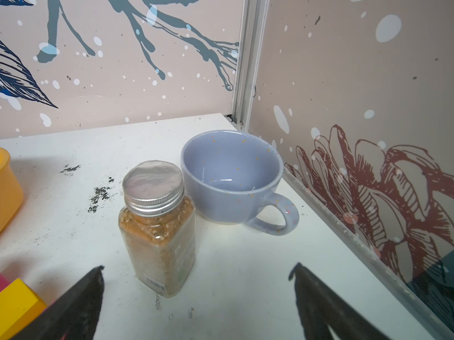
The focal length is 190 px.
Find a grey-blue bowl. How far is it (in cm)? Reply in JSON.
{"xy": [231, 164], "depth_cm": 27.8}
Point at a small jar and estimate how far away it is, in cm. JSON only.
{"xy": [158, 213], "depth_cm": 12.5}
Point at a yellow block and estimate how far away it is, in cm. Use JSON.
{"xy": [16, 306], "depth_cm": 14.6}
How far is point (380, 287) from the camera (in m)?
0.19
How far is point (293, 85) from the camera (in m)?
0.34
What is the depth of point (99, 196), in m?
0.27
